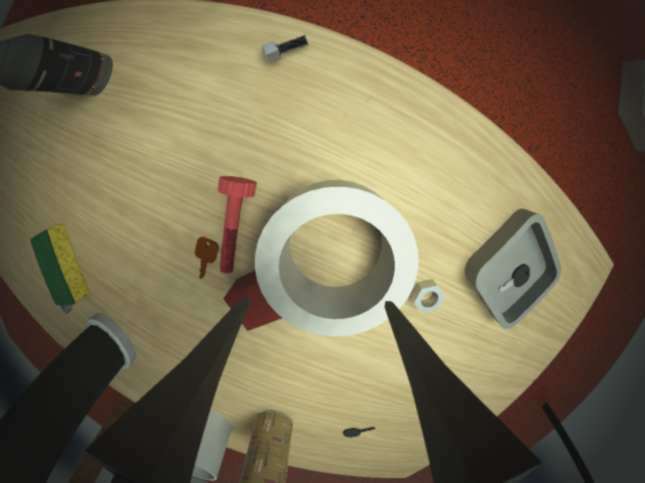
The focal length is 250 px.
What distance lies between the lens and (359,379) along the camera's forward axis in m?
0.260

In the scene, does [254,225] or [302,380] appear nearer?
[254,225]

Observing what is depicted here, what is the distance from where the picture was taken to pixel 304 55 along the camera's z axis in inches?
6.25

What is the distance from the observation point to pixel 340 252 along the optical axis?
210 mm

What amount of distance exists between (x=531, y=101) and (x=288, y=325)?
1.363 meters

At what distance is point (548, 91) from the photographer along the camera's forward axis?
74.1 centimetres

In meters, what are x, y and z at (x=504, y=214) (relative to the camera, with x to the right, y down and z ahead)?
(0.168, -0.025, 0.193)

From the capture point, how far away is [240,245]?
210mm

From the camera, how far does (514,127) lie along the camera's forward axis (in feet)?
2.721

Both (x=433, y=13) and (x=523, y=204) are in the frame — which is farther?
(x=433, y=13)

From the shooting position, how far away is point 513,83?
75.9 centimetres

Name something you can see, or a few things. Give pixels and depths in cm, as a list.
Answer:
- nut [431, 300]: 21.6 cm
- tray [523, 252]: 20.1 cm
- key [206, 253]: 21.1 cm
- bolt [233, 215]: 18.2 cm
- block [258, 303]: 18.8 cm

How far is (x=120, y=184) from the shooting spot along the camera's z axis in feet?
0.636

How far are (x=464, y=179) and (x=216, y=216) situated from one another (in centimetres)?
21.1

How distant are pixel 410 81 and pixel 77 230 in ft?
1.290

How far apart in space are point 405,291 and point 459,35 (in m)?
1.178

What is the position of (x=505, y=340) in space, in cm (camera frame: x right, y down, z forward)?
(22.7, 12.3, 24.2)

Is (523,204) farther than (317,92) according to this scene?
Yes
